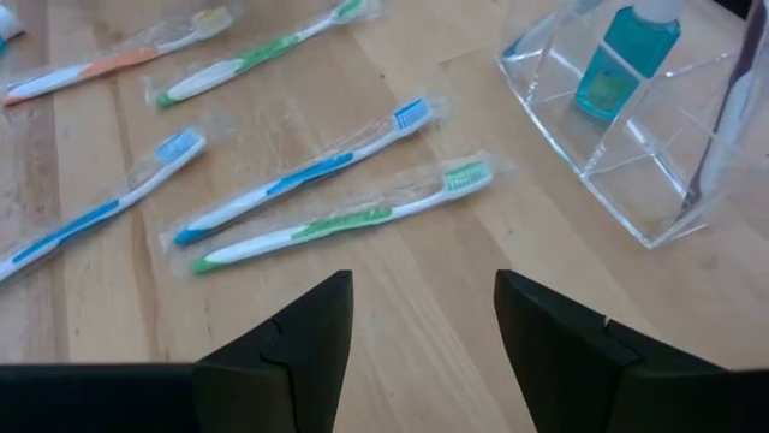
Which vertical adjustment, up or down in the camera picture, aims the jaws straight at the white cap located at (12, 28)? up
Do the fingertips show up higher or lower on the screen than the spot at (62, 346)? higher
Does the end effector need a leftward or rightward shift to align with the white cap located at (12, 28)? left
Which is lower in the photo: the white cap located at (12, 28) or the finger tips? the finger tips
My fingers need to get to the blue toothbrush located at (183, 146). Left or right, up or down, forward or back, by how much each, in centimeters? left 14.4 cm / up 1.1 cm / forward 15.6 cm
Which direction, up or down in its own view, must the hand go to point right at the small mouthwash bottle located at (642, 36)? up
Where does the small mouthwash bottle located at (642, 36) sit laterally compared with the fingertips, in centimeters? right 13.1 cm
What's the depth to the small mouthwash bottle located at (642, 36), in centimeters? 21.4 cm
